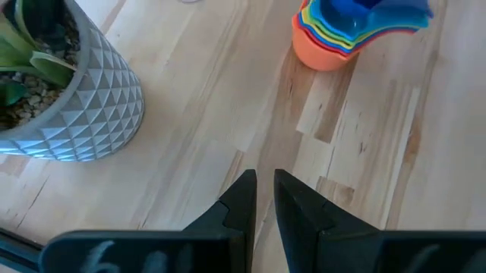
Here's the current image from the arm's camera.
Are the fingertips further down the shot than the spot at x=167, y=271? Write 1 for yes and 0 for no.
0

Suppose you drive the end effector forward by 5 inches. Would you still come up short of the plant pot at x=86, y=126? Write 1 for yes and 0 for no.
0

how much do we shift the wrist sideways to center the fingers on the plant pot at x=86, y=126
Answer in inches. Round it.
left 5

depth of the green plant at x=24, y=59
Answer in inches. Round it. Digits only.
6

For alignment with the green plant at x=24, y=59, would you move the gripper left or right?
left

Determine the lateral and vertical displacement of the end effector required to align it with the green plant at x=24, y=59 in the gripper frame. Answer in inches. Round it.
left 6, up 2

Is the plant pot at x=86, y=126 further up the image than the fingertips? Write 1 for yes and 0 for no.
1

